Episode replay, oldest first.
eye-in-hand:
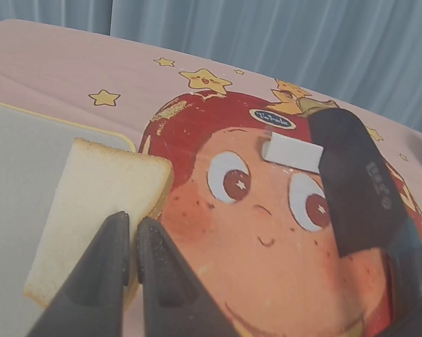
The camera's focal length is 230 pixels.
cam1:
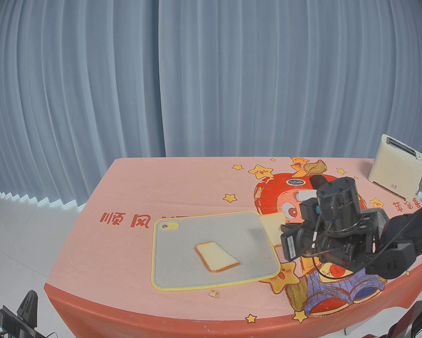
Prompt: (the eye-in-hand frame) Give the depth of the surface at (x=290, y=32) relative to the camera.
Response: 79.0 cm

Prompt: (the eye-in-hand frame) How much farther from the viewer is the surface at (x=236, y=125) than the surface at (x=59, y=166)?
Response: 12.2 cm

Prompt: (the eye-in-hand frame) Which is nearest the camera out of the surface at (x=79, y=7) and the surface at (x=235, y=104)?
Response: the surface at (x=235, y=104)

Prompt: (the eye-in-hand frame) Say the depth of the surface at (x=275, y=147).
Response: 24.1 cm

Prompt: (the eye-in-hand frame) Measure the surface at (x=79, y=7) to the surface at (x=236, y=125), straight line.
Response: 97.9 cm

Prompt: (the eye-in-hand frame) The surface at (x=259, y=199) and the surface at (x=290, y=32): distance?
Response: 82.6 cm

